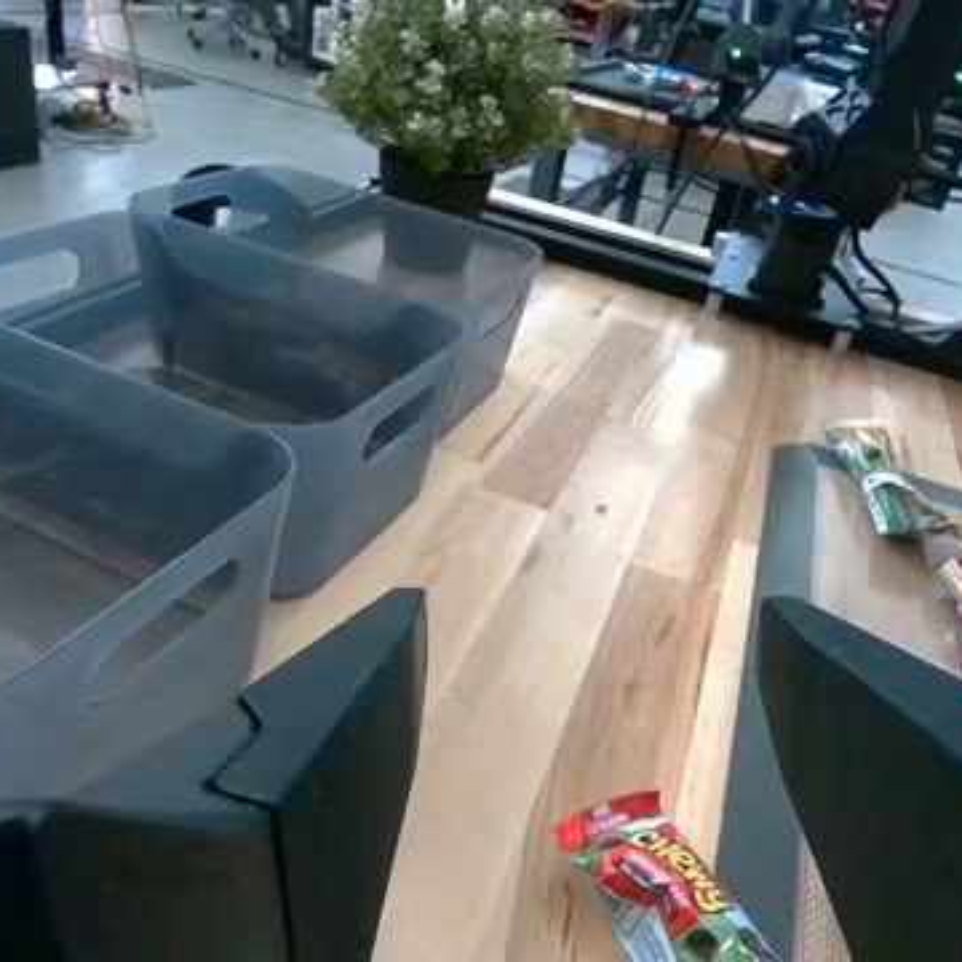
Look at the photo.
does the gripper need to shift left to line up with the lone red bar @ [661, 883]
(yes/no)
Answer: No
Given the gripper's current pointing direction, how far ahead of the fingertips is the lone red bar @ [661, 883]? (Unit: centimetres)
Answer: 8.4 cm
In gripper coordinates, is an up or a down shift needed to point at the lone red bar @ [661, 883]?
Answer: Down
